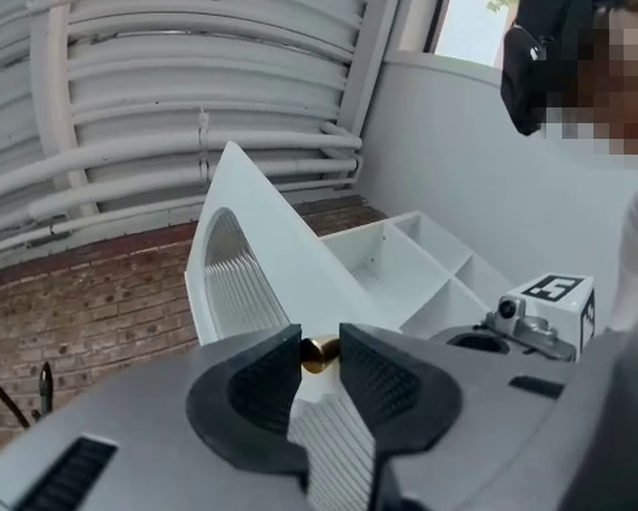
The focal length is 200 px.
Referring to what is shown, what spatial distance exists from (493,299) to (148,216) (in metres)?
1.682

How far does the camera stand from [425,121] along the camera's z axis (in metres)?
0.980

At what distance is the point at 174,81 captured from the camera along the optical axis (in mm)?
675

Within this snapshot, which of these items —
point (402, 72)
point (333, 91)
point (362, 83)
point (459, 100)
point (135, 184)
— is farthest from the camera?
point (333, 91)

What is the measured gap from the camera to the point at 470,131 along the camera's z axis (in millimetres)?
801

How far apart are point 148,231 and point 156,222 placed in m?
0.065

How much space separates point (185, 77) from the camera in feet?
2.262

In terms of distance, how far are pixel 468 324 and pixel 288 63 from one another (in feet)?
5.501

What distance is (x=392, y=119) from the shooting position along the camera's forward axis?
115.1 cm

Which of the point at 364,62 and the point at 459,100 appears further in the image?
the point at 364,62

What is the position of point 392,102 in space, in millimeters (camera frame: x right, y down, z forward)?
(526, -1059, 1098)

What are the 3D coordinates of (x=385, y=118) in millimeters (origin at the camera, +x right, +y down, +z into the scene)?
(492, -979, 1185)

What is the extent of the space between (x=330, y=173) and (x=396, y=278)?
88.8 cm

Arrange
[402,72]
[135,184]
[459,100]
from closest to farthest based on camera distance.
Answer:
[135,184] → [459,100] → [402,72]

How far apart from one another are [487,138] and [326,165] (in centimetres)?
95.5

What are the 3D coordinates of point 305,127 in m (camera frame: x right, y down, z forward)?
(-0.103, -0.990, 1.342)

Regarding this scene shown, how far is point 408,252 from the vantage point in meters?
0.711

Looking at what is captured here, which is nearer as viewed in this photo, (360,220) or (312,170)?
(312,170)

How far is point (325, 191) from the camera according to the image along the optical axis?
1.542 m

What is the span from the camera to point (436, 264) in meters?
0.636

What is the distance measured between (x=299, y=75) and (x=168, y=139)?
97.4 cm

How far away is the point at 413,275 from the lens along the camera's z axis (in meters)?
0.716

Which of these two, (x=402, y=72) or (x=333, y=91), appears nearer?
(x=402, y=72)
